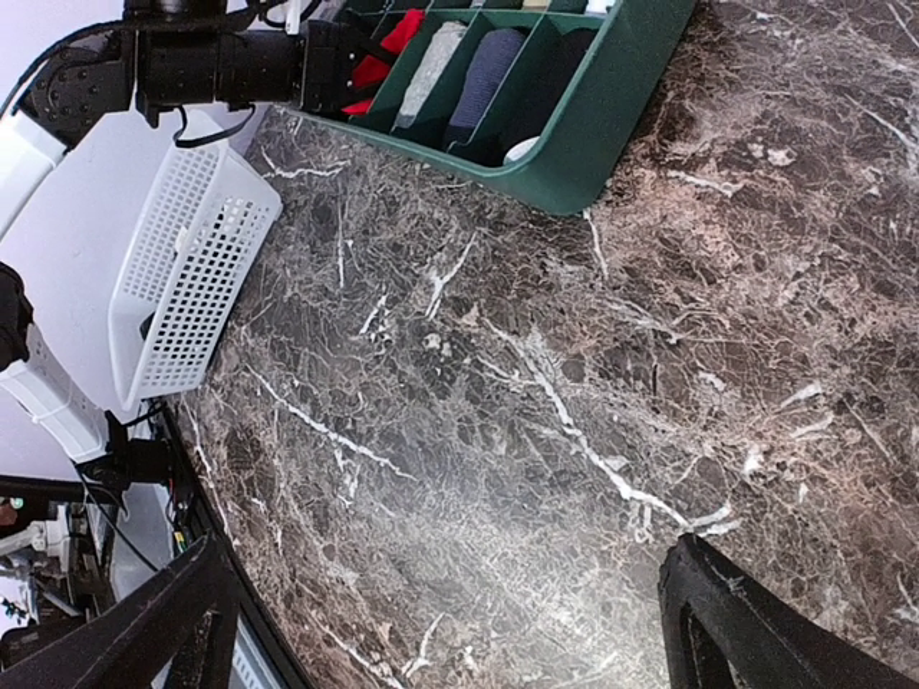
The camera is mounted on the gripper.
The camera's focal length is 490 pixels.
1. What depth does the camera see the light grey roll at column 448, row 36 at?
31.0 centimeters
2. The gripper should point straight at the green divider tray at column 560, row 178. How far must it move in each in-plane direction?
6.0 centimeters to the right, 6.0 centimeters up
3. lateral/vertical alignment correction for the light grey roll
0.0 centimeters to the right, 15.5 centimeters up
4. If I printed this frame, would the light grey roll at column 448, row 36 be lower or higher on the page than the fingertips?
higher
